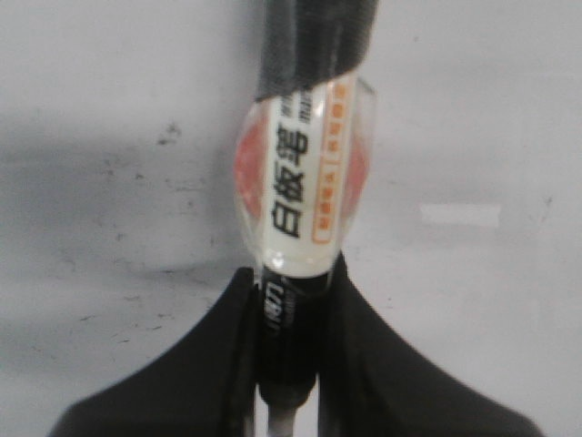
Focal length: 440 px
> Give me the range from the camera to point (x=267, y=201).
0.090 m
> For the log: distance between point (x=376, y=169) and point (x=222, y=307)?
0.053 m
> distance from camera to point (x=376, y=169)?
0.119 m
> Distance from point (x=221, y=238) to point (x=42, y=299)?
0.070 m
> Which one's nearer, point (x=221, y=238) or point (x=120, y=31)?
point (x=120, y=31)
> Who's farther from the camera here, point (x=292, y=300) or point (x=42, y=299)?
point (x=42, y=299)
